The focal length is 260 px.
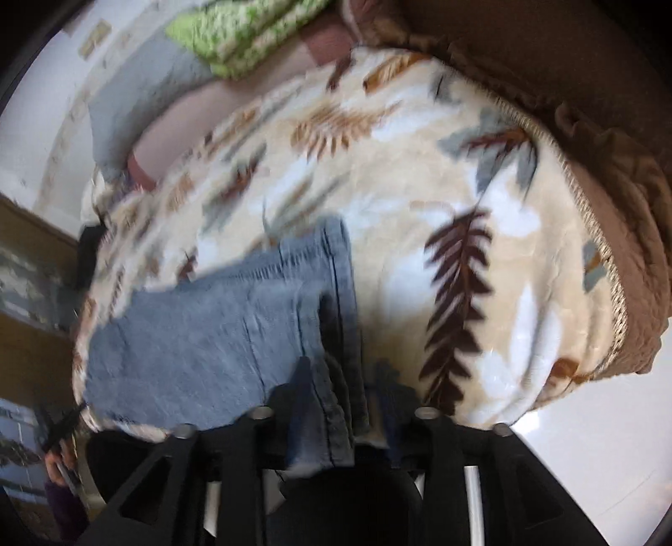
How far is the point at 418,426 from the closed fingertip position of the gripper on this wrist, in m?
0.060

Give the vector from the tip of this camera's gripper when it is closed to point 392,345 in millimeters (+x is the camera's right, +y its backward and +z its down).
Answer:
(36, -50, -2)

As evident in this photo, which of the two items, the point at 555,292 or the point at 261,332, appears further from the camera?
the point at 261,332

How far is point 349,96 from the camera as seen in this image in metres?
0.320

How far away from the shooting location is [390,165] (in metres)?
0.234

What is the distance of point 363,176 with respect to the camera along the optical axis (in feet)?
0.801

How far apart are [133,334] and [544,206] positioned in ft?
1.790

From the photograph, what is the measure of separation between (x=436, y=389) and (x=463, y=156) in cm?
20.6

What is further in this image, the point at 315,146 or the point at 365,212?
the point at 315,146

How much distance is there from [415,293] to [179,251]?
1.295 feet

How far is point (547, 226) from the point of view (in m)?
0.140

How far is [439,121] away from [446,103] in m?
0.044

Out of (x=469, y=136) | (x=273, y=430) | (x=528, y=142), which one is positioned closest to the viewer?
(x=273, y=430)

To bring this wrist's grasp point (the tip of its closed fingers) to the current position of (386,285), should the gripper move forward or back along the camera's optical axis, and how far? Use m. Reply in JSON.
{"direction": "forward", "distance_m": 0.061}

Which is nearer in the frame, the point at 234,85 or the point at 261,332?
the point at 261,332

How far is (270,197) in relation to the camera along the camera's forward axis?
301 mm

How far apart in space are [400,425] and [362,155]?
0.271 meters

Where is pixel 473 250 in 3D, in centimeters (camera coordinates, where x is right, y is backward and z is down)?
(9.6, -16.7, -3.4)

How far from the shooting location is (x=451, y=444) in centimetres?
6.2

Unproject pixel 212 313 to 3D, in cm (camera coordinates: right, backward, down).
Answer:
(-13.4, -24.5, 1.8)

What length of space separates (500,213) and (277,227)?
22.0cm

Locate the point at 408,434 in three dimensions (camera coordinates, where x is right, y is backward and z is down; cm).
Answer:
(2.3, -7.5, 4.6)

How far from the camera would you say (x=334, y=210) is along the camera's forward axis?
0.797ft

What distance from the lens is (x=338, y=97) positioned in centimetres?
33.1

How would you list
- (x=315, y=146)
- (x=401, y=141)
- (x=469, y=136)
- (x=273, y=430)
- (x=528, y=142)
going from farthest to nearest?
(x=315, y=146), (x=401, y=141), (x=469, y=136), (x=528, y=142), (x=273, y=430)

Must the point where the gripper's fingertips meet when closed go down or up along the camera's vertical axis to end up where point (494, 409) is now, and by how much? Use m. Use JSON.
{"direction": "down", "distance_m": 0.042}

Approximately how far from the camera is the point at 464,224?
0.176 metres
